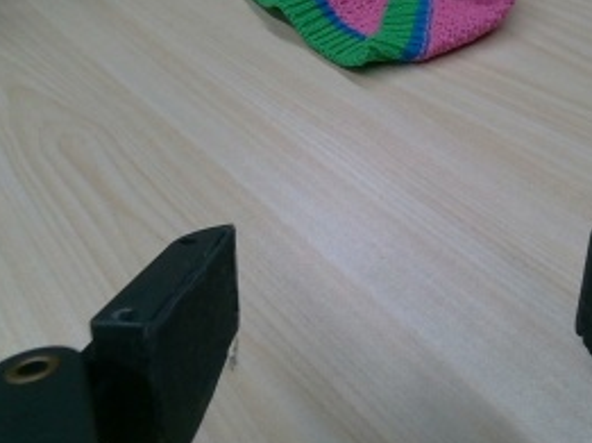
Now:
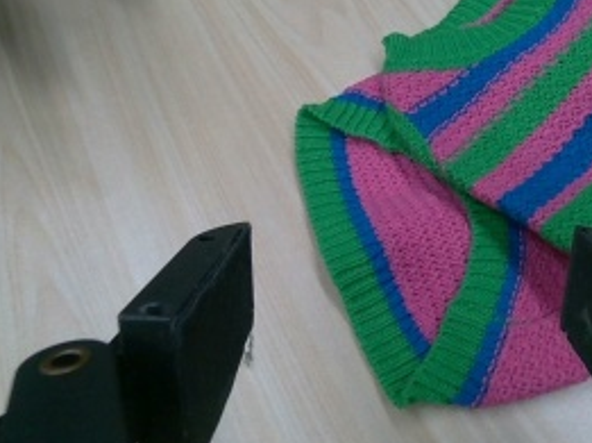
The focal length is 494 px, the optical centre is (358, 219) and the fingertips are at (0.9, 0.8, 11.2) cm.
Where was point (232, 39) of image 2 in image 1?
out of view
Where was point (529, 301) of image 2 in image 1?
out of view
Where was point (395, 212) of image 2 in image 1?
out of view
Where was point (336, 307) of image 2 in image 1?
[292, 43]
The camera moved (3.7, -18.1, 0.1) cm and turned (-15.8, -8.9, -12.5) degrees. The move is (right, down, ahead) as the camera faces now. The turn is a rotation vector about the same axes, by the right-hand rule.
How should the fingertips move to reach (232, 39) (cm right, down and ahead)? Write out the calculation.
Same point in image 1: out of view, so can't triangulate
Estimated depth ≈ 26.4 cm
Right of the camera = (x − centre x) × depth / focal length = (232 − 358) × 26.4 / 494 = -6.7 cm
Down from the camera = (y − centre y) × depth / focal length = (39 − 219) × 26.4 / 494 = -9.6 cm
Offset = (right, down, depth) − fingertips = (-6.7, -9.6, 26.4) − (0.9, 0.8, 11.2) = (-7.6, -10.4, 15.2) cm
Between the fingers? no
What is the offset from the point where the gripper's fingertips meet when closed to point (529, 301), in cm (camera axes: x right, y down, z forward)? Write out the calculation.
Same point in image 1: out of view, so can't triangulate
Estimated depth ≈ 18.7 cm
Right of the camera = (x − centre x) × depth / focal length = (529 − 358) × 18.7 / 494 = 6.5 cm
Down from the camera = (y − centre y) × depth / focal length = (301 − 219) × 18.7 / 494 = 3.1 cm
Offset = (right, down, depth) − fingertips = (6.5, 3.1, 18.7) − (0.9, 0.8, 11.2) = (5.6, 2.3, 7.5) cm
Between the fingers? no
